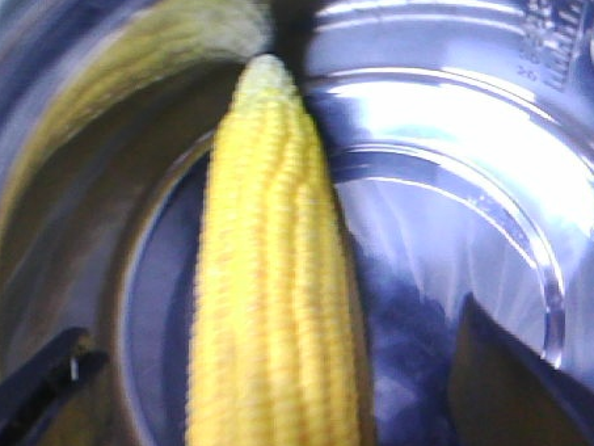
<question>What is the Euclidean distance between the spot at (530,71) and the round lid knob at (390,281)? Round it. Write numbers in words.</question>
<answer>No round lid knob in view</answer>
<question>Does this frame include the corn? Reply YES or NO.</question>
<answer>YES</answer>
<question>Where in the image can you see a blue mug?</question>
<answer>Not in the image</answer>
